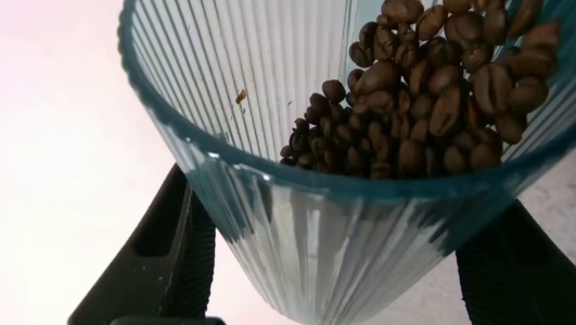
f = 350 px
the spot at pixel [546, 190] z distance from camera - 0.217 m
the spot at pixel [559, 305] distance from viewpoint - 0.068 m
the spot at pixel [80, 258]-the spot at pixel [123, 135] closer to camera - The spot at pixel [123, 135]
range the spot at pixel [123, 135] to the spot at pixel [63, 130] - 0.050 m
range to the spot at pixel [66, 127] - 0.320 m
